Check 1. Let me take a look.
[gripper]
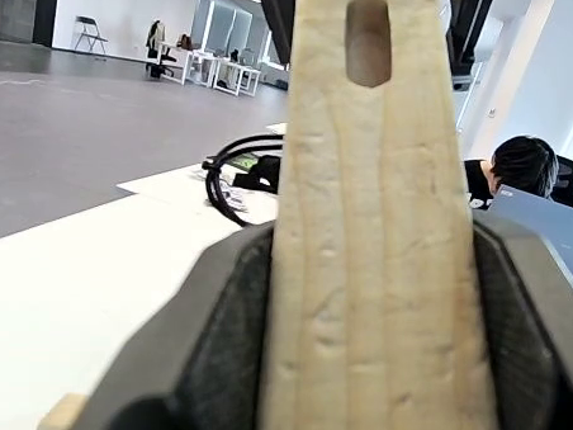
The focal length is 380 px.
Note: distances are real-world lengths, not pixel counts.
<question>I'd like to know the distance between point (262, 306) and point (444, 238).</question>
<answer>About 3.8 cm, straight-line.</answer>
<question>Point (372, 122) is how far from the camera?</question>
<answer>Estimated at 8.3 cm.</answer>
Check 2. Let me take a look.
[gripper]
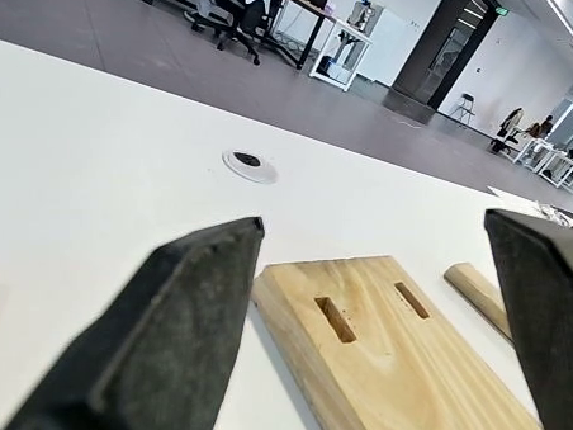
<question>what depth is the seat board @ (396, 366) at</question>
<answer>Around 23.1 cm.</answer>
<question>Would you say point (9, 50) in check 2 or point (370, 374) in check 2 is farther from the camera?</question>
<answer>Point (9, 50) in check 2 is further.</answer>
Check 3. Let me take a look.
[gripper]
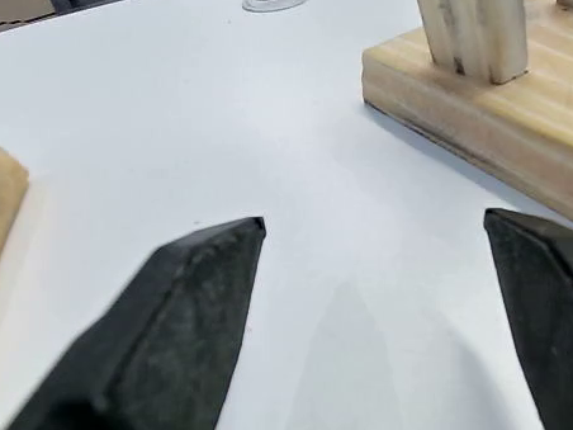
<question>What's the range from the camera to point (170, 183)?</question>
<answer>It's about 19.0 cm away.</answer>
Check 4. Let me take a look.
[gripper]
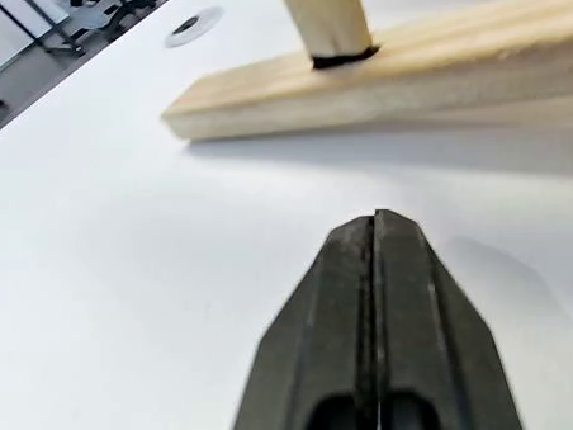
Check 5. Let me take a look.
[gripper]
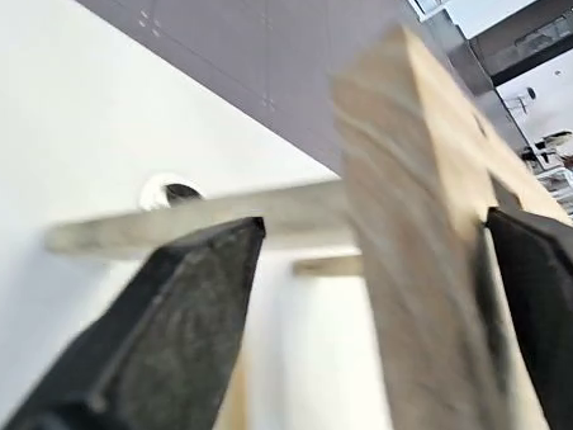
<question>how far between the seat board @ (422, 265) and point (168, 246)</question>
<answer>roughly 5.1 cm</answer>
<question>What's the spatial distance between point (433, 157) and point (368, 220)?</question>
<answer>About 2.2 cm, straight-line.</answer>
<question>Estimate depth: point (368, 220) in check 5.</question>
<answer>Maybe 9.2 cm.</answer>
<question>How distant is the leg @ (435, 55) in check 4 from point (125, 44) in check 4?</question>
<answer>Just about 40.6 cm.</answer>
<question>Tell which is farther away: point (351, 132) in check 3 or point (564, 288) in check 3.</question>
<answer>Point (351, 132) in check 3 lies farther out.</answer>
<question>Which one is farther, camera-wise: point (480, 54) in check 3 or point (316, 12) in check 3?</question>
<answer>Point (316, 12) in check 3, by depth.</answer>
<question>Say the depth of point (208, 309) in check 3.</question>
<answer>That's 7.4 cm.</answer>
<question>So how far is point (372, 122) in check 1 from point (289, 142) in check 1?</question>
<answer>~1.9 cm</answer>
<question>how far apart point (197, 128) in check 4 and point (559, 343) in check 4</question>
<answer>That's roughly 19.2 cm.</answer>
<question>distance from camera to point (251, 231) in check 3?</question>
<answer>I'd estimate 9.4 cm.</answer>
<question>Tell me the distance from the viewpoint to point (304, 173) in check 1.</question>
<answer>Close to 8.3 cm.</answer>
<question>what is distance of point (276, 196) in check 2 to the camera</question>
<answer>The camera is 43.0 cm from point (276, 196) in check 2.</answer>
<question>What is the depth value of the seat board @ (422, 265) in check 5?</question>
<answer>The seat board @ (422, 265) in check 5 sits about 8.0 cm away.</answer>
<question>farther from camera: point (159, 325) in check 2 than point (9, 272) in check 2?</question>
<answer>no</answer>
